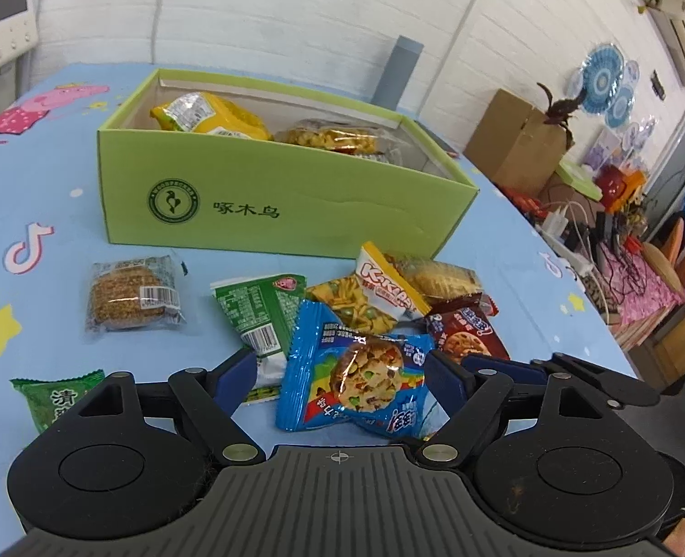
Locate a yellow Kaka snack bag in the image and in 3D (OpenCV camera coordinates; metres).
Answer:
(383, 292), at (0.026, 0.009, 0.220)

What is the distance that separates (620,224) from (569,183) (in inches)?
16.01

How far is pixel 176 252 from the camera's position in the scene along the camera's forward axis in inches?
8.84

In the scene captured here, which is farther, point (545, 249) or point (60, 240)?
point (545, 249)

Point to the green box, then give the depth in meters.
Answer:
(287, 207), 0.228 meters

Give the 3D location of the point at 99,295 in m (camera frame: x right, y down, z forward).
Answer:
(-0.137, 0.010, 0.157)

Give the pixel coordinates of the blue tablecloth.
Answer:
(41, 180)

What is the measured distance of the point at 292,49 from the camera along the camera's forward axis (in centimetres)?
60.2

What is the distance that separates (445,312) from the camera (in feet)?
0.814

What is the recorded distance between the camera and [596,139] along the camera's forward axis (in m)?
1.048

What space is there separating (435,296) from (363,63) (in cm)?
65.1

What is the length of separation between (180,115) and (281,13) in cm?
52.2

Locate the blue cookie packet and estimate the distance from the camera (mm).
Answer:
(360, 383), 171 mm

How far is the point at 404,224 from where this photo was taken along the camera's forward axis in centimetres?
26.8

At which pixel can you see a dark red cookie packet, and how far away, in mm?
(467,330), 235 mm

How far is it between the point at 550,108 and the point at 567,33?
31.1cm

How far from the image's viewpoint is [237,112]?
0.255 metres

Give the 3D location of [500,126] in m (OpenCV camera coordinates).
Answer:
(0.442, -0.423, 0.811)

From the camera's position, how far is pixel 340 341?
0.575ft

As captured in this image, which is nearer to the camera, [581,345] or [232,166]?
[232,166]

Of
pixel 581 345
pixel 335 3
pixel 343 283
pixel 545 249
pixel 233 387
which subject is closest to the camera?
pixel 233 387

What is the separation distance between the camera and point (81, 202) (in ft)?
0.717

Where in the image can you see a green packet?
[262,312]
